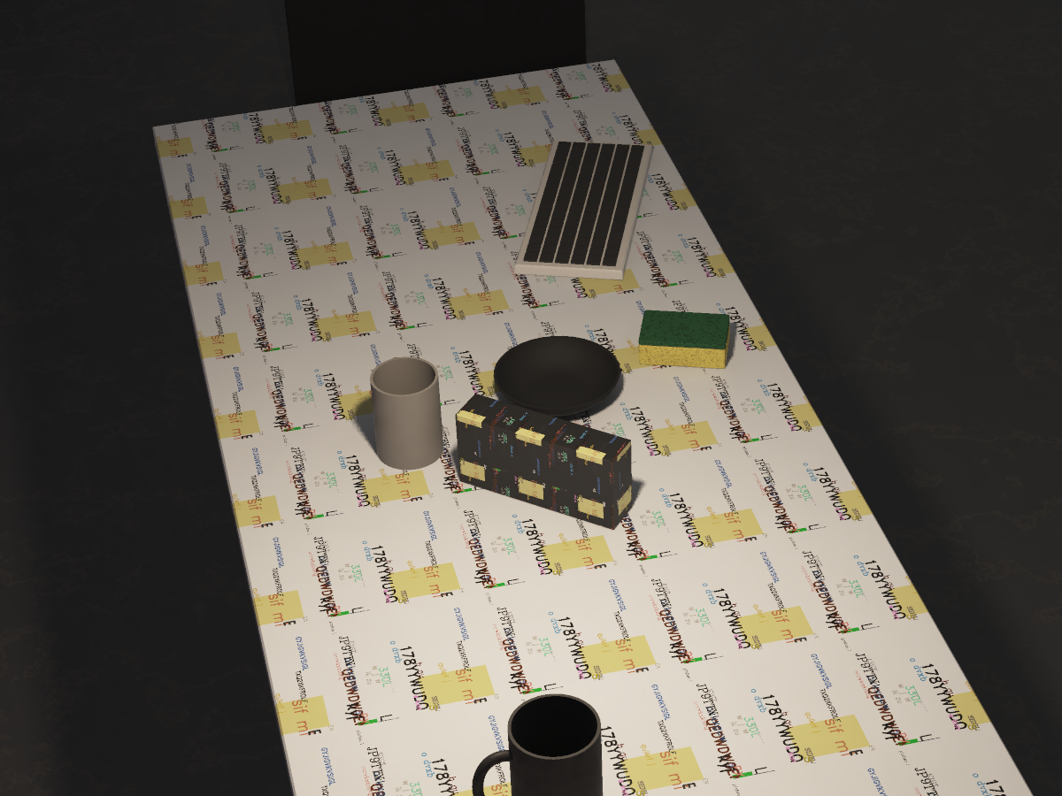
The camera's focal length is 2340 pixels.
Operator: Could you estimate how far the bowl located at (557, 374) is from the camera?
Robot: 2.62 m.
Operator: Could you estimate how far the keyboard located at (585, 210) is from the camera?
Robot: 2.88 m.
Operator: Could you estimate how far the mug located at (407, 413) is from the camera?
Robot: 2.45 m.
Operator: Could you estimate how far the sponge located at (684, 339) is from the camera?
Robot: 2.62 m.
